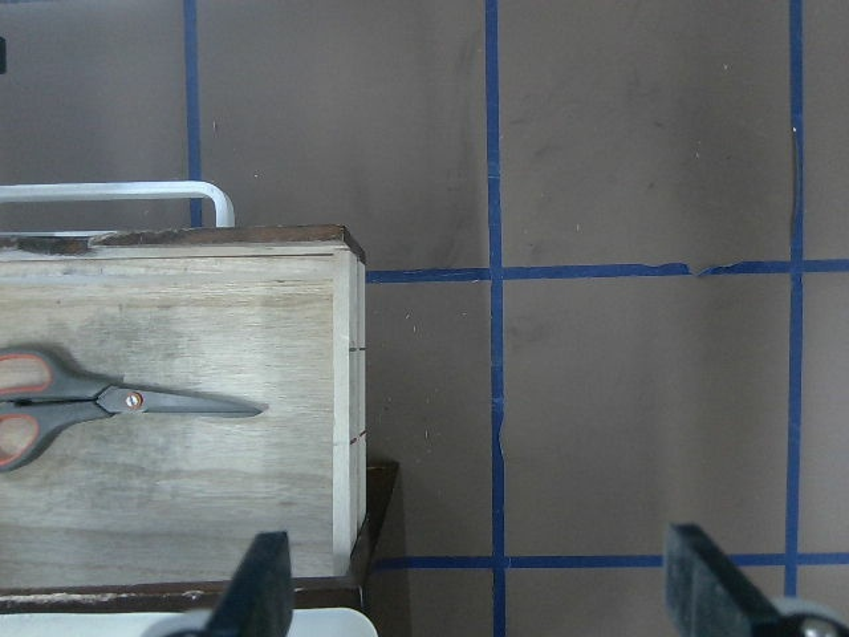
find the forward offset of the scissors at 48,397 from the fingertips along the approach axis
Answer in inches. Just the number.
8.8
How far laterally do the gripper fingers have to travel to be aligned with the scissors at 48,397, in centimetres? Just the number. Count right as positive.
-25.3
